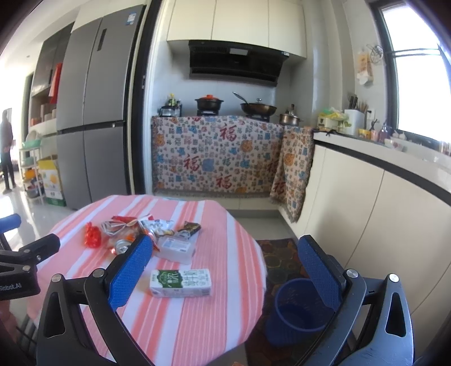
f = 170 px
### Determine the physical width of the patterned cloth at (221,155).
about 22.5 inches

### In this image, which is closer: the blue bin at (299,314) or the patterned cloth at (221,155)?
the blue bin

